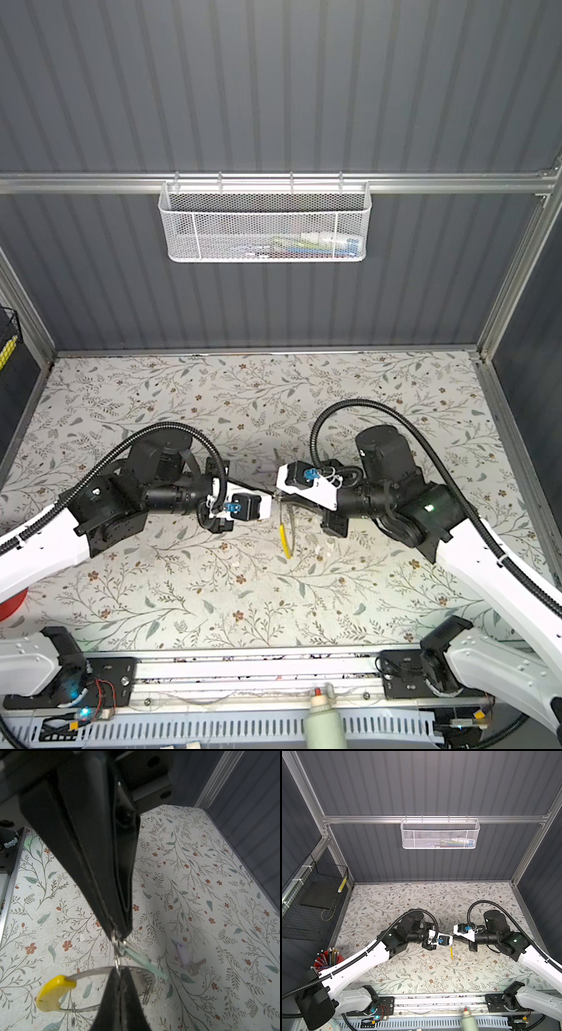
How far must I push the gripper forward so the fingertips line up with the pale lilac key @ (184, 956)?
A) 3 cm
B) 17 cm
C) 5 cm
D) 9 cm
B) 17 cm
Is the pale lilac key @ (184, 956) positioned to the left or right of the gripper in this frame?
A) right
B) left
A) right
